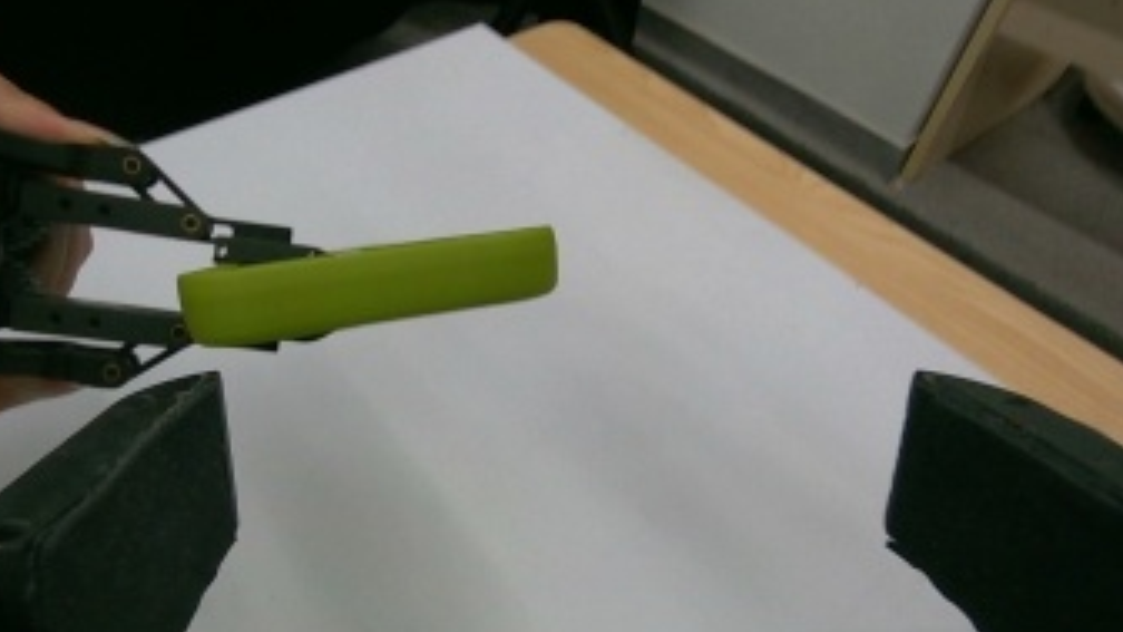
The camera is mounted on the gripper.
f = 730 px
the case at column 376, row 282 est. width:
14mm
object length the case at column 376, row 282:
70mm
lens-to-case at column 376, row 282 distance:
134mm
